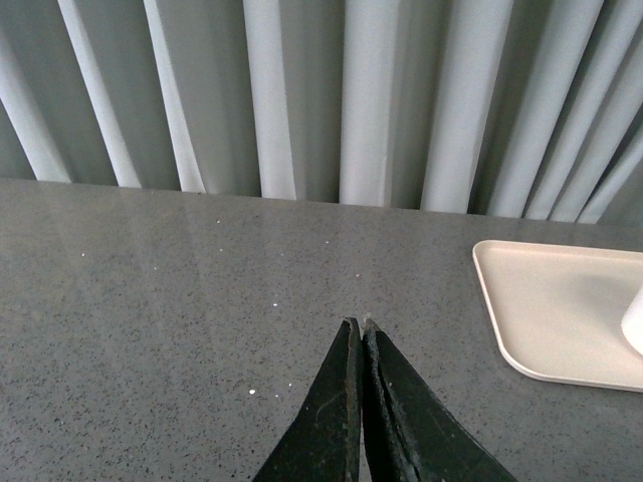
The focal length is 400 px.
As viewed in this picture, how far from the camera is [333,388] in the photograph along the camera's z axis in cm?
7.3

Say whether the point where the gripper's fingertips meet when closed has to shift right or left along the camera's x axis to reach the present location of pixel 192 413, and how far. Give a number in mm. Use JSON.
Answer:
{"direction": "left", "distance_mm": 114}

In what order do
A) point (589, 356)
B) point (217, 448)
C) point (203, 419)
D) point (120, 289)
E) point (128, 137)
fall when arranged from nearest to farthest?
1. point (217, 448)
2. point (203, 419)
3. point (589, 356)
4. point (120, 289)
5. point (128, 137)

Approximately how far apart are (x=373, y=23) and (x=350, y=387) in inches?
19.64

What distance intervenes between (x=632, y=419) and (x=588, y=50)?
40.4cm

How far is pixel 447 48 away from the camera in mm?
506

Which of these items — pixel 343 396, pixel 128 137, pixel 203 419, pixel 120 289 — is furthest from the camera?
pixel 128 137

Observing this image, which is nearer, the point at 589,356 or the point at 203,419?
the point at 203,419

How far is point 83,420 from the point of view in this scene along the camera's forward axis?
1.046 feet

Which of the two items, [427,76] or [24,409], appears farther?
[427,76]

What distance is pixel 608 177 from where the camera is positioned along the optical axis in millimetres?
557

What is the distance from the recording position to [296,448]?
0.198 feet

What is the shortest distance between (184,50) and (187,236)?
245 millimetres

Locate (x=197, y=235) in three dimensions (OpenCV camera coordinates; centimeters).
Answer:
(-17.2, -1.6, 55.8)

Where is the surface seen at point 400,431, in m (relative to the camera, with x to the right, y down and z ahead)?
(0.013, 0.030, 0.065)

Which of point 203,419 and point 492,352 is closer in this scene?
point 203,419

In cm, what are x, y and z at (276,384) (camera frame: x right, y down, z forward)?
(-3.8, 12.0, 35.0)

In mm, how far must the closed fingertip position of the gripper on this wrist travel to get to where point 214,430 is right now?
261

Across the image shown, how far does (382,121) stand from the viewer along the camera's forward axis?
546 millimetres

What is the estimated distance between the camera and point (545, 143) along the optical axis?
1.749ft

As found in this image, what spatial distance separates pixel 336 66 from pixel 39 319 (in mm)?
473

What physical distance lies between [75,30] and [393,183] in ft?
1.58

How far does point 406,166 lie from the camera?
61.3 cm

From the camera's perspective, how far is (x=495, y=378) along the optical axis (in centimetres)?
35.9

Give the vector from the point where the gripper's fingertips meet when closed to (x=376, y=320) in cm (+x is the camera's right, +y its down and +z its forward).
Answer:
(4.9, 5.6, 31.7)

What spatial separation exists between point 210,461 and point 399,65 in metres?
0.48

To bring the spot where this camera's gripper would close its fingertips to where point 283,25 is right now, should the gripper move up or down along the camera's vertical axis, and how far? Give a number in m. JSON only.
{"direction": "up", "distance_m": 0.291}
